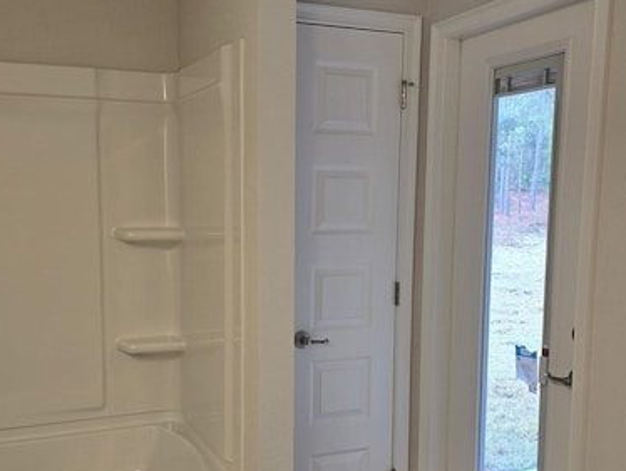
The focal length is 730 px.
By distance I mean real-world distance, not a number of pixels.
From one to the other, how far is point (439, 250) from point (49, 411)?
5.50ft

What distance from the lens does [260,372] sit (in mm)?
2321

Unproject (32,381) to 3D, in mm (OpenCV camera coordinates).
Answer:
(-1114, 578, 2801)

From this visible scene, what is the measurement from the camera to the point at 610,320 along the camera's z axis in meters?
2.07

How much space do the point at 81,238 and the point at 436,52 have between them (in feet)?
5.12

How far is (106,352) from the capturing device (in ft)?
9.60

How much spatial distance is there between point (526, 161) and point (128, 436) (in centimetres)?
189

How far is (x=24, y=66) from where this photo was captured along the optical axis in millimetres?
2738

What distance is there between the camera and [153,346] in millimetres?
2938

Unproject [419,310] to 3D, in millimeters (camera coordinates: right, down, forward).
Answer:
(422, 303, 2907)

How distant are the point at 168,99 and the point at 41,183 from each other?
0.61 metres

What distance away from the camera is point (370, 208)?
9.39ft

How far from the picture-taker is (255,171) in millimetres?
2305

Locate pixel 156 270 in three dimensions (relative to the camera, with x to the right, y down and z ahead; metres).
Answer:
(-0.65, 0.15, 3.00)

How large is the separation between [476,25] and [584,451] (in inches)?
58.2

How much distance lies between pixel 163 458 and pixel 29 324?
0.77 m

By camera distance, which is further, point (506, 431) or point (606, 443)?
point (506, 431)

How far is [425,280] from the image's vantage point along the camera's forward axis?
2.86 m

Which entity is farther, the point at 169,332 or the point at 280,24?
the point at 169,332

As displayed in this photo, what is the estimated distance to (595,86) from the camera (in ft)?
6.94

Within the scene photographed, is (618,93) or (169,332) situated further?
(169,332)
